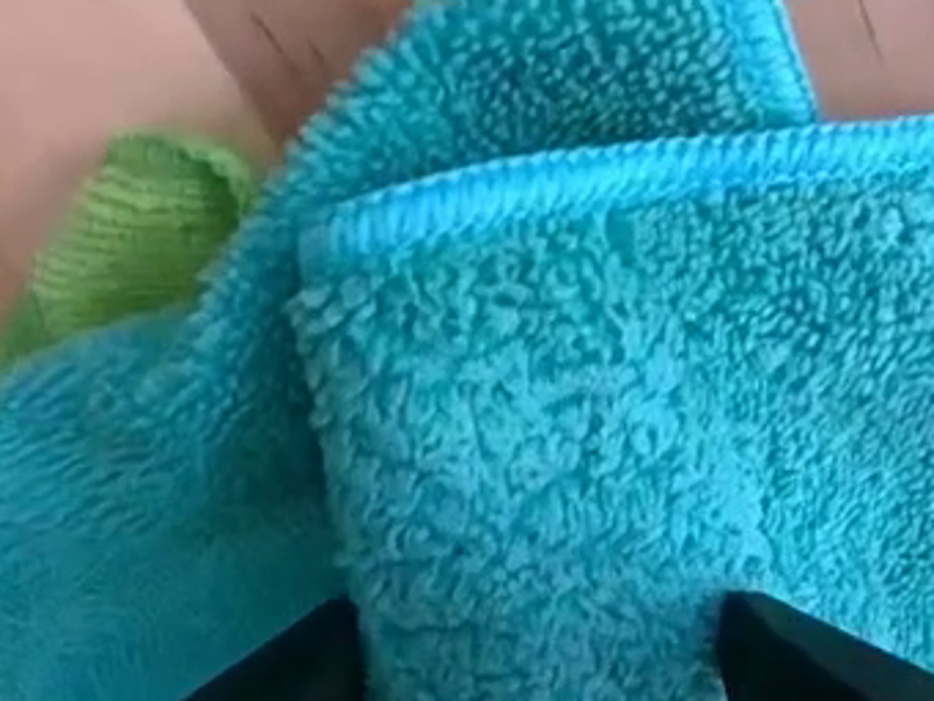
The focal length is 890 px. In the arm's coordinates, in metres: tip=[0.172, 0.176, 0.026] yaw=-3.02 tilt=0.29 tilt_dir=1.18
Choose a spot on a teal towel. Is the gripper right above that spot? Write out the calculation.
Teal towel: at (624, 507)
Where the gripper would land: (561, 628)
Error right in the image ≈ 0.006 m
Error up in the image ≈ 0.017 m
Image right, in the arm's axes = (cos(yaw), sin(yaw)) = (cos(-3.02), sin(-3.02)) = (-0.993, -0.121)
Image up, in the arm's axes = (-sin(yaw), cos(yaw)) = (0.121, -0.993)
Move = error right × image right + error up × image up = 0.006 × (-0.993, -0.121) + 0.017 × (0.121, -0.993) = (-0.004, -0.018) m
New position = tip + move = (0.172, 0.176) + (-0.004, -0.018) = (0.168, 0.158) m
Distance to move = √((-0.004)² + (-0.018)²) = 0.018 m
Lined up (within 0.02 m)? 0.018 < 0.02, so yes
